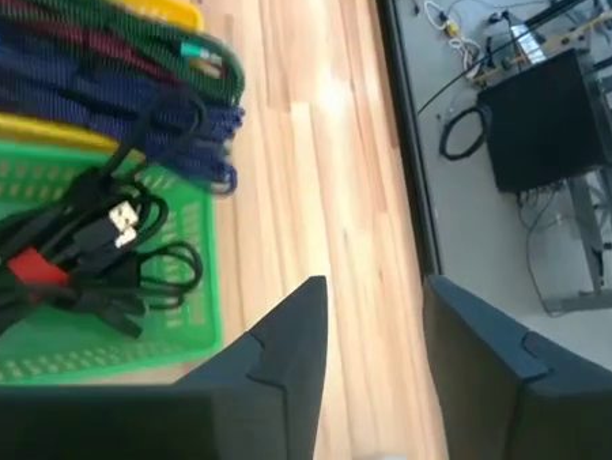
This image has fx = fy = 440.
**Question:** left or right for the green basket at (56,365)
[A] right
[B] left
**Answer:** B

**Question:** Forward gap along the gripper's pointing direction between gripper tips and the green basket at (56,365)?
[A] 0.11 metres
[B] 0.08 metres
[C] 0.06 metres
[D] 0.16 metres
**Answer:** B

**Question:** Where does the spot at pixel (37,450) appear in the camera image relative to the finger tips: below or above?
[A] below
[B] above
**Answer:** A

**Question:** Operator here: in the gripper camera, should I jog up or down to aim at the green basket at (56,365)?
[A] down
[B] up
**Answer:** A

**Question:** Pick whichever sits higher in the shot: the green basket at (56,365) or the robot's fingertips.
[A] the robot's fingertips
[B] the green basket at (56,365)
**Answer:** A

